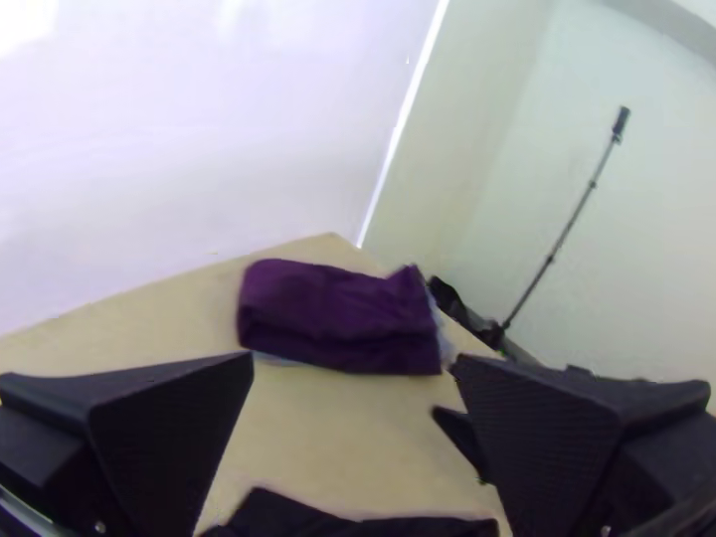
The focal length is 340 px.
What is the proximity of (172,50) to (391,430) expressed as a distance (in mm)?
661

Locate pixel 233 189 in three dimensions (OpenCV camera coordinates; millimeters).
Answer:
(-259, -165, 668)

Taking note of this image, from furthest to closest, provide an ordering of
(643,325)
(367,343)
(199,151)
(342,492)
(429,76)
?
(643,325) > (429,76) > (199,151) > (367,343) > (342,492)

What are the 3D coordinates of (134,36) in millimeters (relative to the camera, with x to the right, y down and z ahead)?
(-335, -355, 346)

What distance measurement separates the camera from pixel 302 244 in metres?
0.73

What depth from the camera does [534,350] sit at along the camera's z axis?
1801 mm

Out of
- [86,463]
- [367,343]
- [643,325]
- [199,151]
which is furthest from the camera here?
[643,325]

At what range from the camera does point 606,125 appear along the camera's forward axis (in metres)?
1.25

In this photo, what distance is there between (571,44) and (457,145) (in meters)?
0.94

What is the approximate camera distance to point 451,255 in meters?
2.01

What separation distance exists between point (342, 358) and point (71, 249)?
507mm

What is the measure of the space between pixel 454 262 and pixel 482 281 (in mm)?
211

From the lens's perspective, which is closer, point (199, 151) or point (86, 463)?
point (86, 463)

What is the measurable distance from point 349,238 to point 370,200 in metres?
0.14

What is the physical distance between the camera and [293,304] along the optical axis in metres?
0.47

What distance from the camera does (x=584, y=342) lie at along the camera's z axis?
157.5 cm

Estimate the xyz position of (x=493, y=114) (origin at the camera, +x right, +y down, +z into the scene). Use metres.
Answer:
(0.615, -0.696, 1.356)

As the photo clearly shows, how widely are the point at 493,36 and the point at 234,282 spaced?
1245 millimetres

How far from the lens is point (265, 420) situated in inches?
15.05

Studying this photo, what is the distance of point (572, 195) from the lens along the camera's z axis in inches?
57.74

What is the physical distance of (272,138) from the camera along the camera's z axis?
670mm

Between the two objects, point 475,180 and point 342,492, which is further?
point 475,180

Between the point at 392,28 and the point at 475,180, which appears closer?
the point at 392,28
